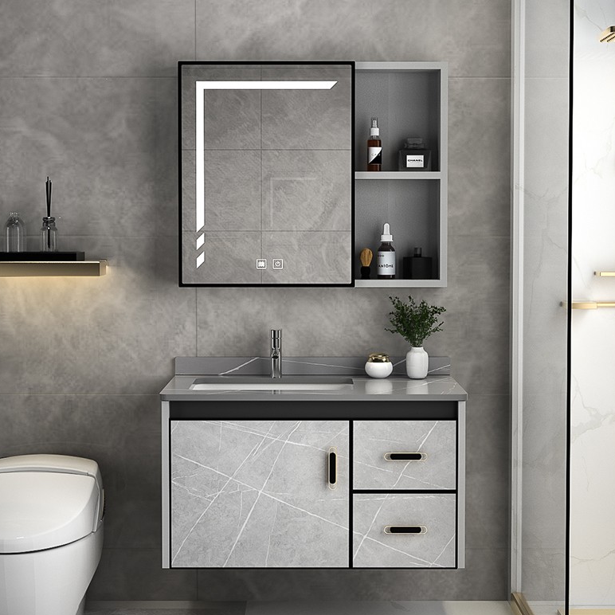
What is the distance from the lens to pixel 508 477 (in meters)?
2.53

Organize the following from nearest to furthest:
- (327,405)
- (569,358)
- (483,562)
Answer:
(569,358) < (327,405) < (483,562)

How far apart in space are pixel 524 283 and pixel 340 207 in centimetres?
64

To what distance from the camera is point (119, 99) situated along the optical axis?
2455 millimetres

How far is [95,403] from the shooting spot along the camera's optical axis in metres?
2.52

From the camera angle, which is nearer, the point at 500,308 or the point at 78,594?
the point at 78,594

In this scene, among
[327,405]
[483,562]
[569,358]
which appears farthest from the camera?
[483,562]

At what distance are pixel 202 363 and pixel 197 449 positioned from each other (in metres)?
0.43

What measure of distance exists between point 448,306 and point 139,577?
144 cm

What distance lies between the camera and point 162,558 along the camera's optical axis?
7.16 ft

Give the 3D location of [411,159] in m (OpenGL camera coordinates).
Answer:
(0.34, 0.49, -2.39)

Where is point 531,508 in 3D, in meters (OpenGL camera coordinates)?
(0.69, -0.62, -2.24)

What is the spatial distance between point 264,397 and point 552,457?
32.6 inches

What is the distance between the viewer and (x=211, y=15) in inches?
96.3

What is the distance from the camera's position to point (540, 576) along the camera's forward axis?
2.12 metres

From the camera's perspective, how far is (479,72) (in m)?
2.46

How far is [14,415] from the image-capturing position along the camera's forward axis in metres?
2.51

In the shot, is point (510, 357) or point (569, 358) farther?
point (510, 357)

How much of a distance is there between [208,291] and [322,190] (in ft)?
1.73

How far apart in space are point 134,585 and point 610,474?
1650 millimetres

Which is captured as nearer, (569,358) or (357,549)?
(569,358)

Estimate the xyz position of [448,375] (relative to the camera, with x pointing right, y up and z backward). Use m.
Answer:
(0.49, -0.24, -2.50)

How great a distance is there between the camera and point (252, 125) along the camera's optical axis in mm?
2338
